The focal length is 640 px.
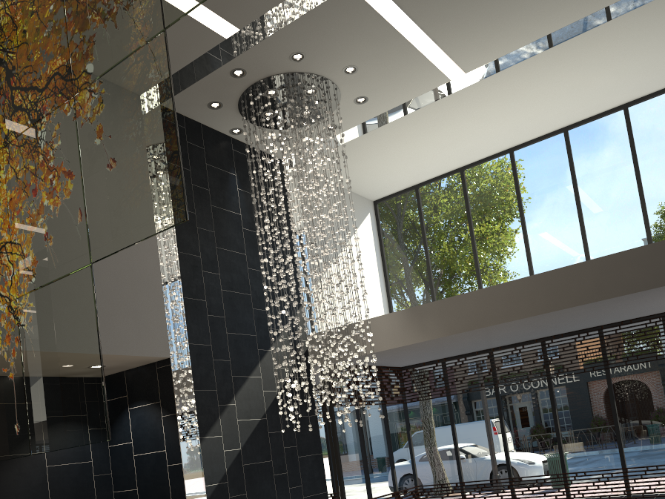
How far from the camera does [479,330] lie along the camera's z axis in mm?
8327

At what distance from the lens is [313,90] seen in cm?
816

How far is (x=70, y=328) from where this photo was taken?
6.90 feet

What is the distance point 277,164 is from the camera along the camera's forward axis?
7.84 meters

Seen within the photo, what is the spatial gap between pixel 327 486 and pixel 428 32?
589 centimetres

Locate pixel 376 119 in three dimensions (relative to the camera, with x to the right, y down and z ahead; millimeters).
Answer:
(607, -1738, 9439)

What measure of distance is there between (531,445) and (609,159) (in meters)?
4.47

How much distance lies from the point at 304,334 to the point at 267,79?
3413 millimetres

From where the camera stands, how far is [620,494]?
878cm

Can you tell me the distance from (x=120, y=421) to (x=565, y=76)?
7.23m

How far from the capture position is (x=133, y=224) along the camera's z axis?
1980 mm

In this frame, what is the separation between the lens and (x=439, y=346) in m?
9.32

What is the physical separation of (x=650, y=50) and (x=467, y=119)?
2.40 m

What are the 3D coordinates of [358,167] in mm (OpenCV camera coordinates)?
(419, -1276, 10815)

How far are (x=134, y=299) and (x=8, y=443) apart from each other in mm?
4901

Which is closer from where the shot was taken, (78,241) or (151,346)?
(78,241)

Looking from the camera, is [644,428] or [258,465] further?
[644,428]

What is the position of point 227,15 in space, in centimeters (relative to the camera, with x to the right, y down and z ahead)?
(-105, -227, 704)

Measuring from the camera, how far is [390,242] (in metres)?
12.0

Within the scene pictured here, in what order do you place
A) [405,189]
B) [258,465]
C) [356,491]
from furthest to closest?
[405,189] > [356,491] > [258,465]

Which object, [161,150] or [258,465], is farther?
[258,465]

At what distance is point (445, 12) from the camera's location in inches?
294

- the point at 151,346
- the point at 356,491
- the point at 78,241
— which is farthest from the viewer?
the point at 356,491
